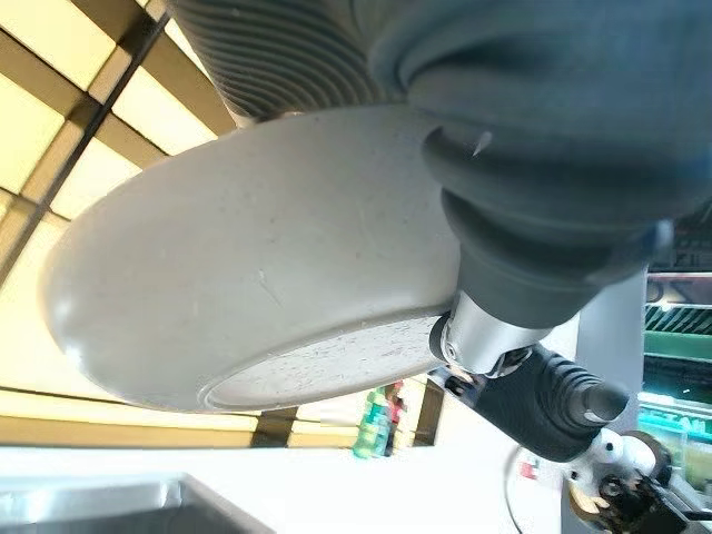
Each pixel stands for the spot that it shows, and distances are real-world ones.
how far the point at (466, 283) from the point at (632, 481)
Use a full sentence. The real-world distance between the point at (466, 283) and the point at (632, 481) is approximately 24.2cm.
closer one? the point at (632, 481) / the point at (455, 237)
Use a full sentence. Weighing the point at (632, 481) against the point at (455, 237) for camera distance, the nearer is the point at (455, 237).
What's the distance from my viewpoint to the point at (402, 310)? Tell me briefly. The depth at the point at (402, 310) is 8.7cm.
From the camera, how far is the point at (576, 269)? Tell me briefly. The point at (576, 269) sits 6.7cm from the camera.
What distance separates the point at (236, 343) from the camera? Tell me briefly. The camera is separated from the point at (236, 343) by 8.8cm.
